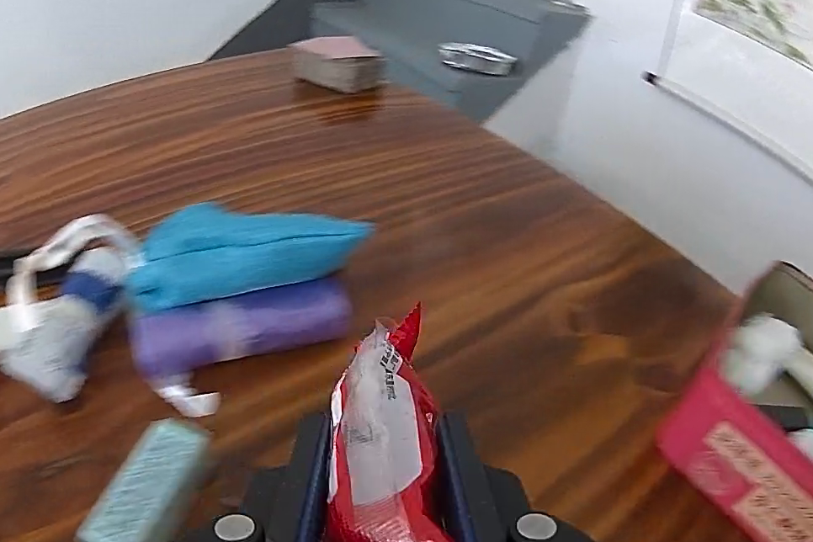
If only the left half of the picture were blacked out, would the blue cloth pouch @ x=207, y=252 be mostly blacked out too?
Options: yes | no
yes
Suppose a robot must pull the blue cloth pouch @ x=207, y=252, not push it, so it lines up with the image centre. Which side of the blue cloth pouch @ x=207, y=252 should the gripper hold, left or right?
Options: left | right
right
